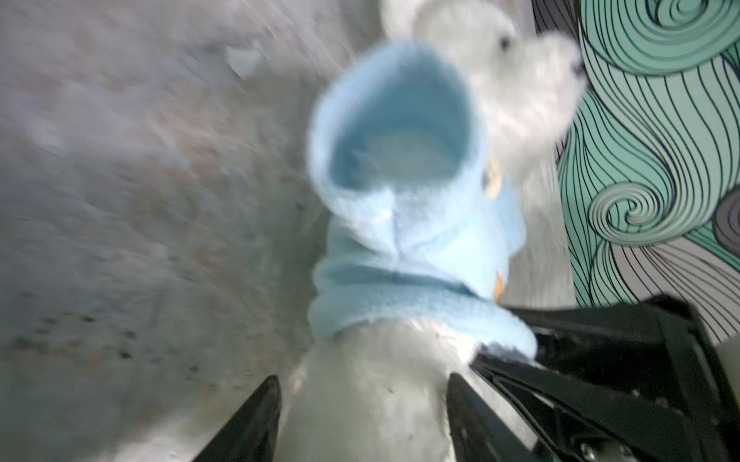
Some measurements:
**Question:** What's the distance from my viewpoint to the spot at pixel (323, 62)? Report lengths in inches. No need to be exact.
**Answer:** 7in

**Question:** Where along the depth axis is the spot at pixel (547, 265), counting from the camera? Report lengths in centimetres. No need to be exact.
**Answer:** 42cm

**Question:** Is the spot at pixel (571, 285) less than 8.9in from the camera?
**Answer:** no

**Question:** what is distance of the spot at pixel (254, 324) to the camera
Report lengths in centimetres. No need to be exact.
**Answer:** 13cm

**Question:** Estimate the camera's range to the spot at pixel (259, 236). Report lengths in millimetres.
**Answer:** 139mm

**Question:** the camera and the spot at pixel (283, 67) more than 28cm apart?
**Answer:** no

